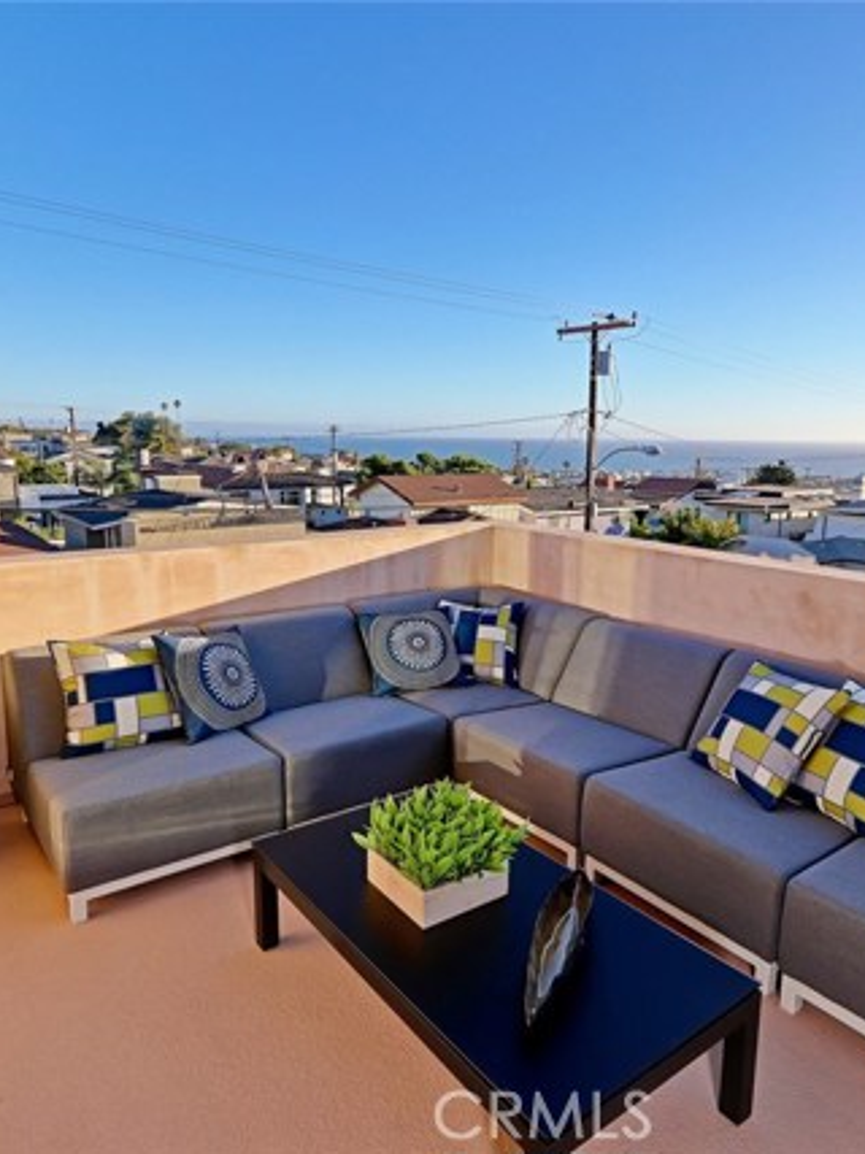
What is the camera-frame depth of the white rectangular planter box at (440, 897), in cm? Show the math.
Edge pixels: (365, 873), (507, 893)
Actual size across the view ≈ 35.1 cm
Apparent size = √((507 - 365)² + (893 - 873)²) = 143 px
Focal length ≈ 700 px
Depth = focal length · actual size / apparent size = 700 · 35.1 / 143 = 171.8 cm
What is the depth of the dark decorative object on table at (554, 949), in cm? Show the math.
Edge pixels: (581, 868), (527, 1030)
Actual size across the view ≈ 34.4 cm
Apparent size = √((581 - 527)² + (1030 - 868)²) = 171 px
Depth = focal length · actual size / apparent size = 700 · 34.4 / 171 = 140.8 cm
